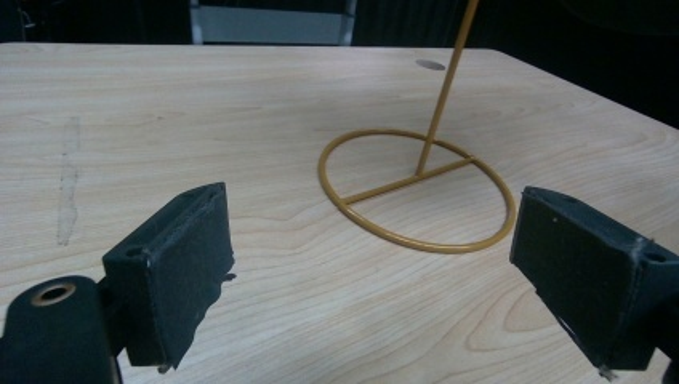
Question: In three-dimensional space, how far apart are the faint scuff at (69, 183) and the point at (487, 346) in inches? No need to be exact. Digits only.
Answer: 11

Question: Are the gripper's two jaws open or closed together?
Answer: The gripper's jaws are open, with a wide gap between them.

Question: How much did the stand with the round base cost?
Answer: Can't tell from the photo.

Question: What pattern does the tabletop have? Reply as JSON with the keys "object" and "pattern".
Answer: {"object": "tabletop", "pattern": "wood grain"}

